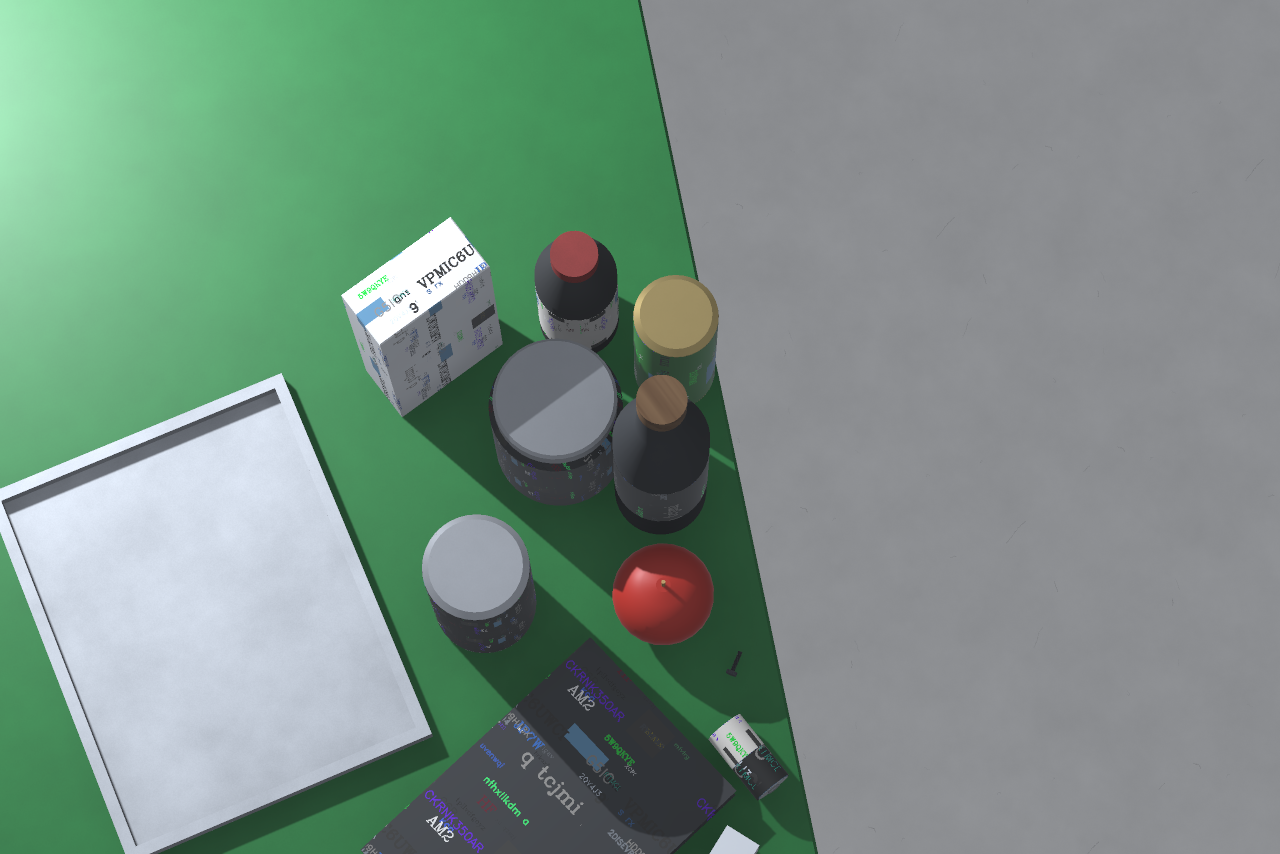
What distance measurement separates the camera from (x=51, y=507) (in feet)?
6.702

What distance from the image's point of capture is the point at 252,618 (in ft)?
6.641

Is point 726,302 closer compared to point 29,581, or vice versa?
point 29,581

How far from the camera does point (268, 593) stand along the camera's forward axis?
6.654 feet

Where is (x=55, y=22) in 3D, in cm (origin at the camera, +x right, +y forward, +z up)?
(-39.8, 213.0, 27.5)

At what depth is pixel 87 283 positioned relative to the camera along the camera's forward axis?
2084 millimetres

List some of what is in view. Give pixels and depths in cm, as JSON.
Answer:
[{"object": "can", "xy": [480, 583], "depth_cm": 190.8}, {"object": "jar", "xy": [555, 421], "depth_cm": 193.4}]

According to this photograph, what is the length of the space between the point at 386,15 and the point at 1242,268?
0.938 metres

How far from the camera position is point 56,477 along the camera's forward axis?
203.9 cm

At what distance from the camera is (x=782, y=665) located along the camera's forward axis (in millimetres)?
2653

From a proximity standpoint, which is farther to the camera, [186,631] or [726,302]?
[726,302]

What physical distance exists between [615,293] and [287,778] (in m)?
0.374

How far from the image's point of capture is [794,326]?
2727 millimetres

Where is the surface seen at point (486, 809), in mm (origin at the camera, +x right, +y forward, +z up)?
(-97, 1975, -241)

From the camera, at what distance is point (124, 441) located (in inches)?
80.49

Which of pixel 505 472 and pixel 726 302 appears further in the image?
pixel 726 302

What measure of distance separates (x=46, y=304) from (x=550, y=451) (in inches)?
15.11

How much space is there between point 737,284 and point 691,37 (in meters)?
0.234
